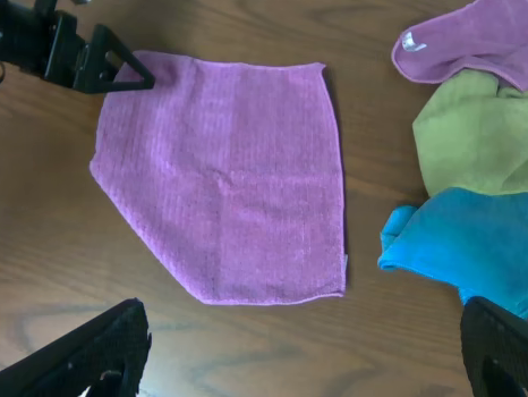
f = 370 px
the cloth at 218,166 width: 28 centimeters.
